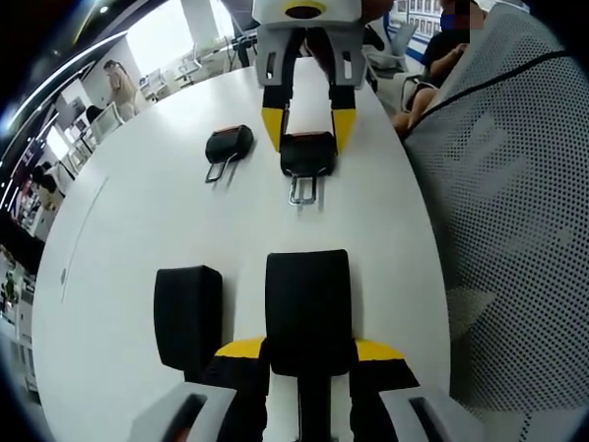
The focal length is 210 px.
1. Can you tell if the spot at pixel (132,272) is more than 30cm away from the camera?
No.
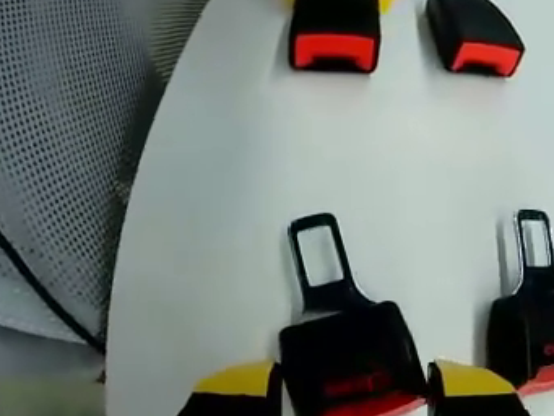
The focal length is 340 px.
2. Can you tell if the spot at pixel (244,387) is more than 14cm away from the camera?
No.
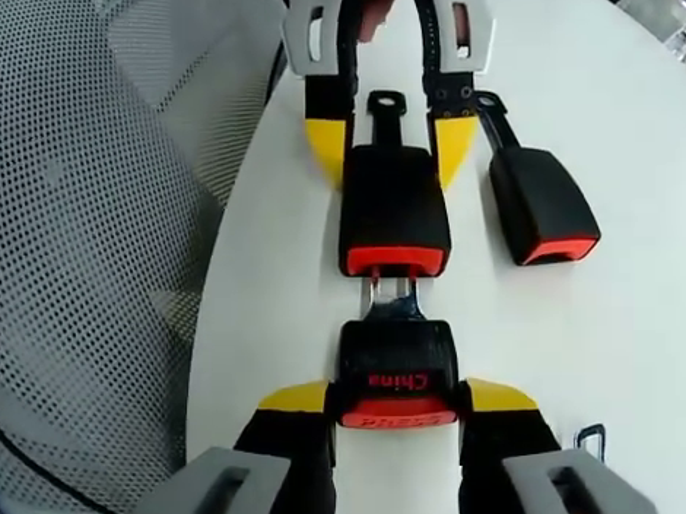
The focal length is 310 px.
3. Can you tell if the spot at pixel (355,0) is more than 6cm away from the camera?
Yes.
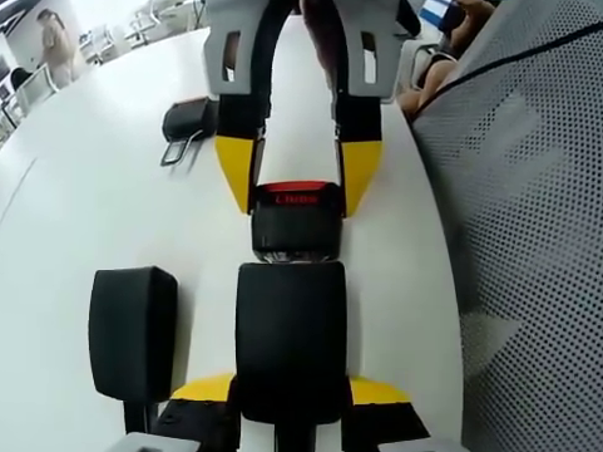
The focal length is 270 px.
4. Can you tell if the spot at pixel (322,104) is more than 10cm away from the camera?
Yes.
